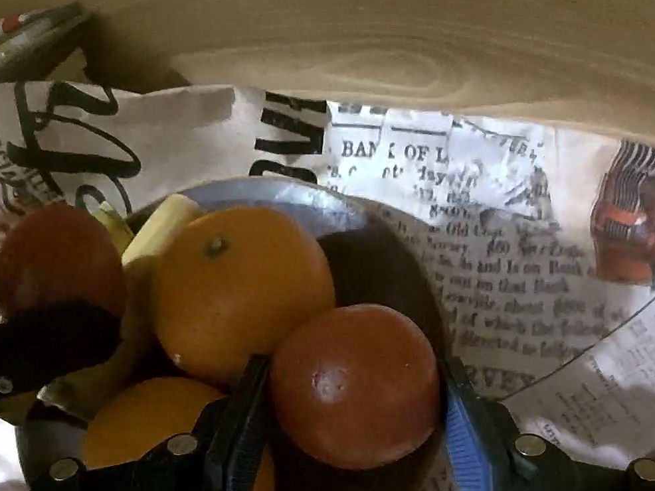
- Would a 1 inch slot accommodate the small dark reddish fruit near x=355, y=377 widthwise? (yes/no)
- no
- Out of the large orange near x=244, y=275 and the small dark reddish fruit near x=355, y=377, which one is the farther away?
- the large orange
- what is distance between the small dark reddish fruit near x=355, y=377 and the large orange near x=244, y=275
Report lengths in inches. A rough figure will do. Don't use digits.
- two inches
